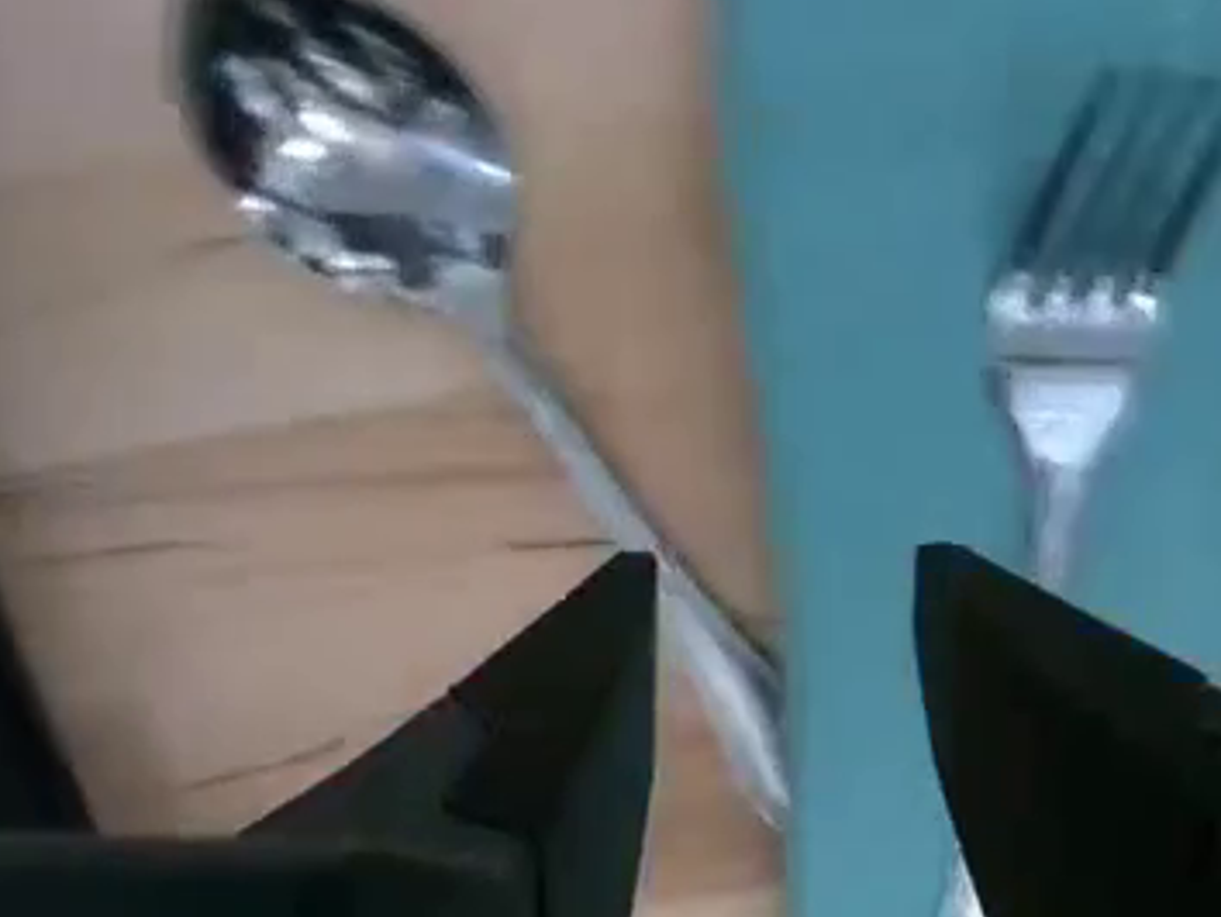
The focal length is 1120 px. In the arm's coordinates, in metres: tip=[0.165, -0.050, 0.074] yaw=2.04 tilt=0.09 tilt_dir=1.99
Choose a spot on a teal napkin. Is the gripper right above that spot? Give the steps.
Teal napkin: pixel (908, 46)
Spot straight below the gripper: (700, 344)
Error right in the picture ≈ 0.030 m
Error up in the picture ≈ 0.049 m
Picture right, in the arm's axes = (cos(yaw), sin(yaw)) = (cos(2.04), sin(2.04)) = (-0.452, 0.892)
Picture up, in the arm's axes = (-sin(yaw), cos(yaw)) = (-0.892, -0.452)
Move = error right · picture right + error up · picture up = 0.030 · (-0.452, 0.892) + 0.049 · (-0.892, -0.452) = (-0.057, 0.005) m
Goal = tip + move = (0.165, -0.050) + (-0.057, 0.005) = (0.108, -0.045) m
Length of the move = √((-0.057)² + 0.005²) = 0.057 m
Lined up (within 0.02 m)? 0.057 ≥ 0.02, so no
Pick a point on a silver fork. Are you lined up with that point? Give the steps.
Silver fork: pixel (1164, 118)
Spot straight below the gripper: (700, 344)
Error right in the picture ≈ 0.070 m
Error up in the picture ≈ 0.039 m
Picture right, in the arm's axes = (cos(yaw), sin(yaw)) = (cos(2.04), sin(2.04)) = (-0.452, 0.892)
Picture up, in the arm's axes = (-sin(yaw), cos(yaw)) = (-0.892, -0.452)
Move = error right · picture right + error up · picture up = 0.070 · (-0.452, 0.892) + 0.039 · (-0.892, -0.452) = (-0.066, 0.045) m
Goal = tip + move = (0.165, -0.050) + (-0.066, 0.045) = (0.099, -0.005) m
Length of the move = √((-0.066)² + 0.045²) = 0.080 m
Lined up (within 0.02 m)? 0.080 ≥ 0.02, so no
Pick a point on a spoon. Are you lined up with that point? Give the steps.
Spoon: pixel (343, 122)
Spot straight below the gripper: (700, 344)
Error right in the picture ≈ -0.054 m
Error up in the picture ≈ 0.039 m
Picture right, in the arm's axes = (cos(yaw), sin(yaw)) = (cos(2.04), sin(2.04)) = (-0.452, 0.892)
Picture up, in the arm's axes = (-sin(yaw), cos(yaw)) = (-0.892, -0.452)
Move = error right · picture right + error up · picture up = -0.054 · (-0.452, 0.892) + 0.039 · (-0.892, -0.452) = (-0.010, -0.066) m
Goal = tip + move = (0.165, -0.050) + (-0.010, -0.066) = (0.155, -0.116) m
Length of the move = √((-0.010)² + (-0.066)²) = 0.067 m
Lined up (within 0.02 m)? 0.067 ≥ 0.02, so no
